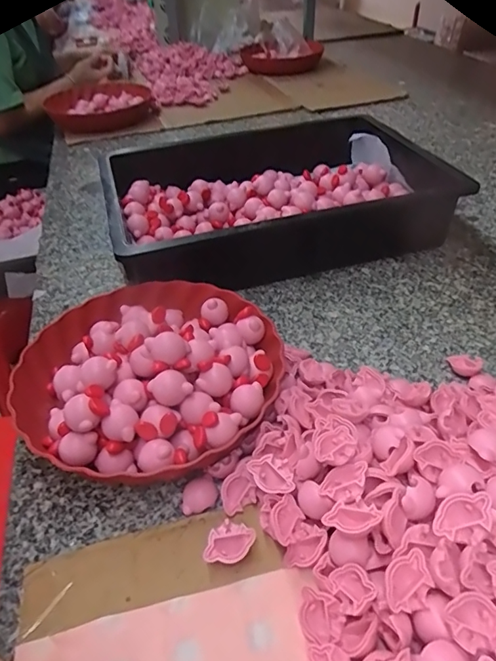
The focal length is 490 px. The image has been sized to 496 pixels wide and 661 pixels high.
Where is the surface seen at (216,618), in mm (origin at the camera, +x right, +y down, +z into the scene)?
(-20, 189, 318)

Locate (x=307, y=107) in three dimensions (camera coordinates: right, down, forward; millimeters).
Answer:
(130, -488, 1064)

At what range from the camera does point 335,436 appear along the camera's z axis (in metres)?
0.36

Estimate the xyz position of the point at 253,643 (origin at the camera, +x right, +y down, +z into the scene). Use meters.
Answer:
(0.003, 0.196, 0.304)

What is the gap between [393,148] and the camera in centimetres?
69.8

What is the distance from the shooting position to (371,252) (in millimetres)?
619

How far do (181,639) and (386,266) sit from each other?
1.541 ft

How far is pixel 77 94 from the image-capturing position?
3.480 ft

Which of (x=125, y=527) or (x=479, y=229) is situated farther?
(x=479, y=229)

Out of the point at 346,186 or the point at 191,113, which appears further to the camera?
the point at 191,113

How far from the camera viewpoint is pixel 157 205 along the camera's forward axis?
69.0 cm

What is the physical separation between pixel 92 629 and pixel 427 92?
121.2 centimetres

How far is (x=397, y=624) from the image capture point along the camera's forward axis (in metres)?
0.27

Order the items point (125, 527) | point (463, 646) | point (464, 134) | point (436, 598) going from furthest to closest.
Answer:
1. point (464, 134)
2. point (125, 527)
3. point (436, 598)
4. point (463, 646)

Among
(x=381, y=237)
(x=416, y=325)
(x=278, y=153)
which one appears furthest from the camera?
(x=278, y=153)

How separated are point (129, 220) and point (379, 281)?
0.33 m

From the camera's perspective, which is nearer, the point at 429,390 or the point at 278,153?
the point at 429,390

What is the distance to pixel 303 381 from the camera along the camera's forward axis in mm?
449

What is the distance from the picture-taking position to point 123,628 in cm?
31.5

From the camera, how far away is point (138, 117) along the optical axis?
41.20 inches

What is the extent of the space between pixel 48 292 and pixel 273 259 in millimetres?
284

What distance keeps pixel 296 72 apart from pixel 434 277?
0.89 metres

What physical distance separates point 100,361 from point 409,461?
9.77 inches
